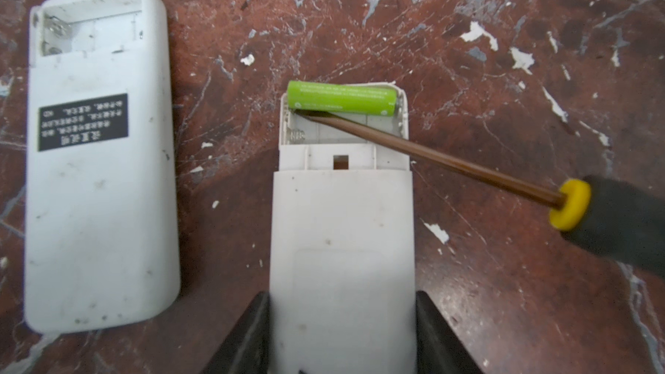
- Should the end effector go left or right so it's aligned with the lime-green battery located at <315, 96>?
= left
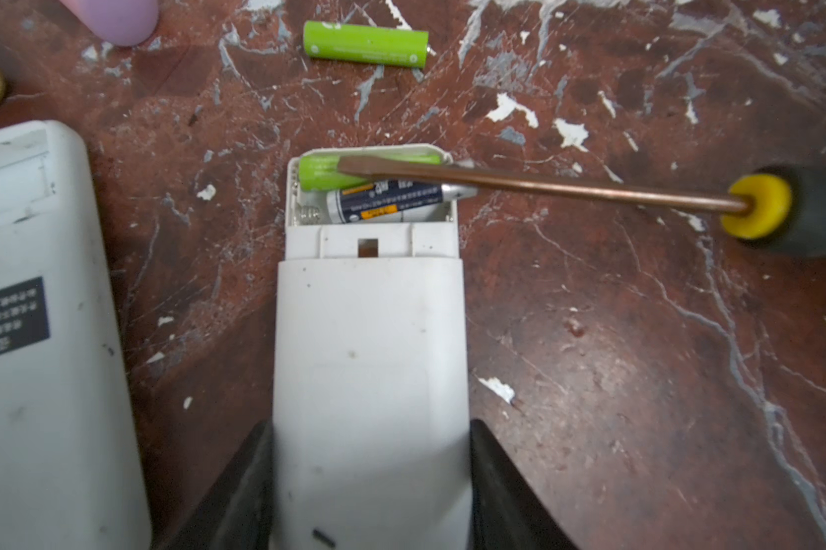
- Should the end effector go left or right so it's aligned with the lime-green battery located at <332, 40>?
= left
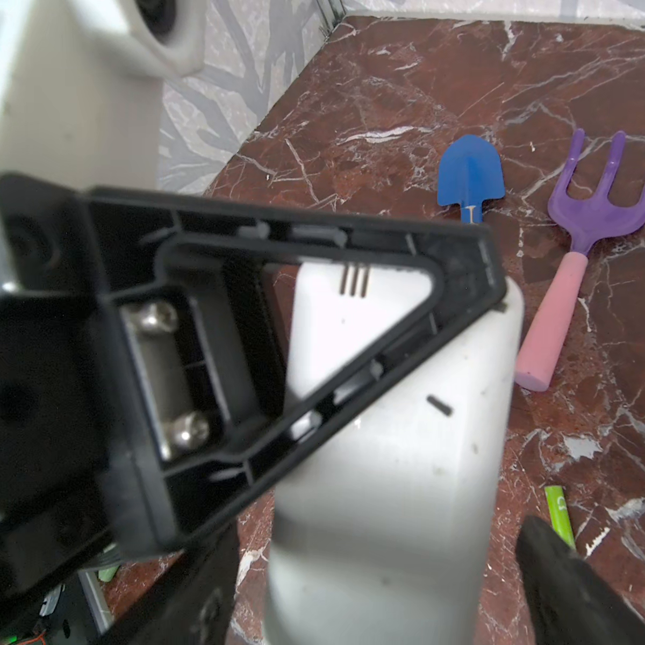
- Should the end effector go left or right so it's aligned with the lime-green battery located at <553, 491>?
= right
